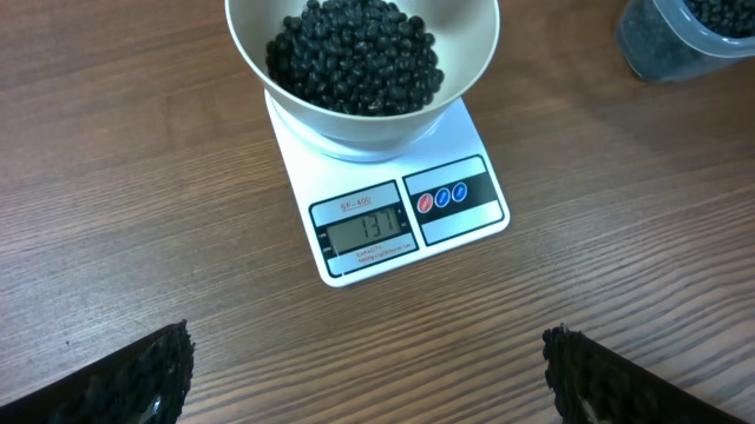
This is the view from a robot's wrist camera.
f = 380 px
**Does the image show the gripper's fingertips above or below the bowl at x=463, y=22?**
below

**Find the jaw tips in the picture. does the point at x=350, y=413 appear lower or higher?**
lower

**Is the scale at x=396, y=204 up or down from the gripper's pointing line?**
down

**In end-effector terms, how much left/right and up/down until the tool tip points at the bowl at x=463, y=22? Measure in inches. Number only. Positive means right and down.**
2.4, -2.9

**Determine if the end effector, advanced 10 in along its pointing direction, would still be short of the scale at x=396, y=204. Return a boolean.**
false

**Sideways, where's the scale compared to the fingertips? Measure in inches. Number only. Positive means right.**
0.6

